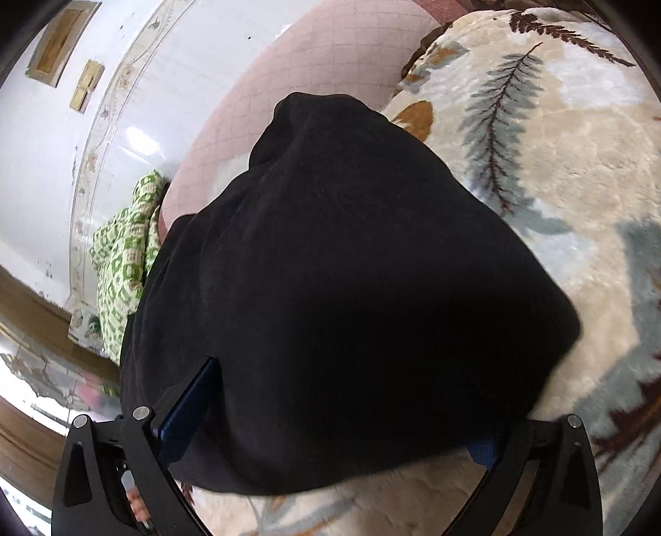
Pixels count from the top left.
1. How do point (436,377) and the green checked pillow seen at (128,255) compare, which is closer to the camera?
point (436,377)
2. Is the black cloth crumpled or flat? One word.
Crumpled
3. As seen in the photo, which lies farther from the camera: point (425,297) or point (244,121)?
point (244,121)
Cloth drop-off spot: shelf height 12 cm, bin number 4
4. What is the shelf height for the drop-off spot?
The shelf height is 12 cm.
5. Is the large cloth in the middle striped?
No, it's plain black.
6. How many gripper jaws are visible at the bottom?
Two jaws.
